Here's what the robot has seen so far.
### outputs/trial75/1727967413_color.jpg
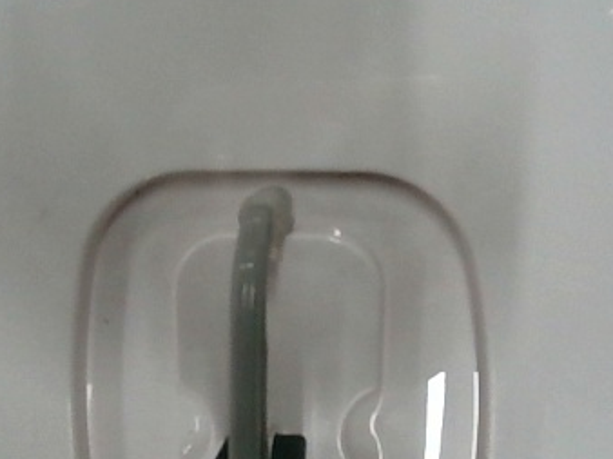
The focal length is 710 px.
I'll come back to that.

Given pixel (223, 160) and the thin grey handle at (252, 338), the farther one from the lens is pixel (223, 160).
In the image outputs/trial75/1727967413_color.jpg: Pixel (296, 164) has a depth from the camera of 22.1 centimeters.
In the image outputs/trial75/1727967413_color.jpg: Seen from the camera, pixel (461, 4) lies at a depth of 21.1 centimeters.
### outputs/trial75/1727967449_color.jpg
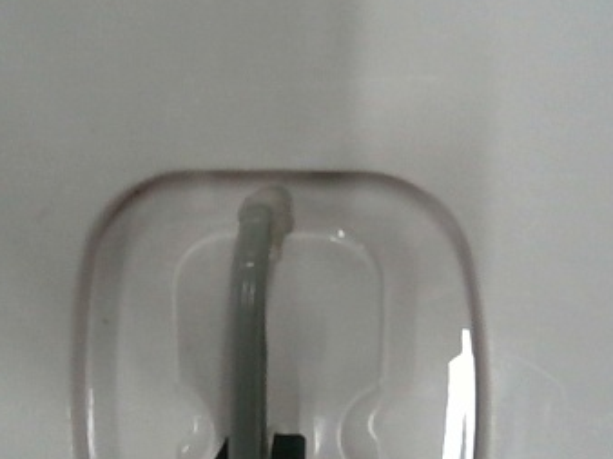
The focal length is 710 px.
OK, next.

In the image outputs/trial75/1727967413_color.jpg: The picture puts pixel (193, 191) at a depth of 21.9 centimeters.
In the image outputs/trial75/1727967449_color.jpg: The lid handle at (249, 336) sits 15.9 centimeters from the camera.
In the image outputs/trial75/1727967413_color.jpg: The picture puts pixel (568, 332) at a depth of 22.7 centimeters.
